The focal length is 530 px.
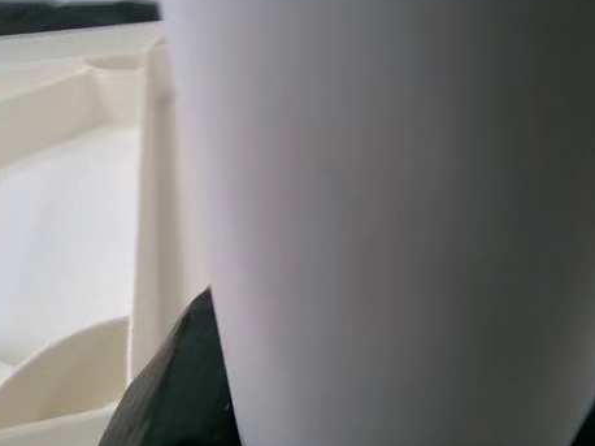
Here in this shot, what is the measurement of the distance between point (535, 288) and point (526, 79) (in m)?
0.020

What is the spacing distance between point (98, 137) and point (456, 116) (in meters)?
0.288

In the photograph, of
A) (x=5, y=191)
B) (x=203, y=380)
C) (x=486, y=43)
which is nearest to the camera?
(x=486, y=43)

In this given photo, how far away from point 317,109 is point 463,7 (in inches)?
0.52

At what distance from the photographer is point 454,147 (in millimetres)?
41

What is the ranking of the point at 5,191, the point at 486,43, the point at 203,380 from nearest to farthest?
the point at 486,43 → the point at 203,380 → the point at 5,191

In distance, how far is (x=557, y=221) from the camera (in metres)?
0.044

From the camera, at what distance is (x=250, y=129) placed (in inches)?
1.82

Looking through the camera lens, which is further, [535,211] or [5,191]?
[5,191]

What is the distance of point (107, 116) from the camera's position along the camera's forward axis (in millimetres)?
299

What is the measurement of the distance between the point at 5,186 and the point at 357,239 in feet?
0.857

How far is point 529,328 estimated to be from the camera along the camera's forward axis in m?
0.050

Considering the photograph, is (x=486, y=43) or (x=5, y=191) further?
(x=5, y=191)

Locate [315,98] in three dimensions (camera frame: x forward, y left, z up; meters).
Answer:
(0.042, -0.001, 0.010)

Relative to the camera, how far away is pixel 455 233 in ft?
0.146

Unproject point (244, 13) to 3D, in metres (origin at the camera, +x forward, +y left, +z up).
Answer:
(0.041, 0.004, 0.016)

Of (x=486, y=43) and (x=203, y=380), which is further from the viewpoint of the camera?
(x=203, y=380)

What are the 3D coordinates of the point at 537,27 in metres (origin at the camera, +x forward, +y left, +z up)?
(0.036, -0.017, 0.014)

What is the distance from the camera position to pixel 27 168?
0.274 meters

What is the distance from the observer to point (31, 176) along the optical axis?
268mm

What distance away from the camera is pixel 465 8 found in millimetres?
36
